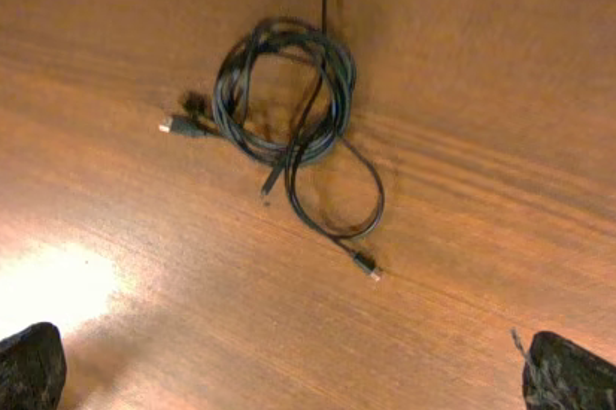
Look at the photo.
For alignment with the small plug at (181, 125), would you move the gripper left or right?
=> Left
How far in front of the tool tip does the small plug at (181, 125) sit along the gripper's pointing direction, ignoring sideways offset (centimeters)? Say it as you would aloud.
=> Thirty-three centimetres
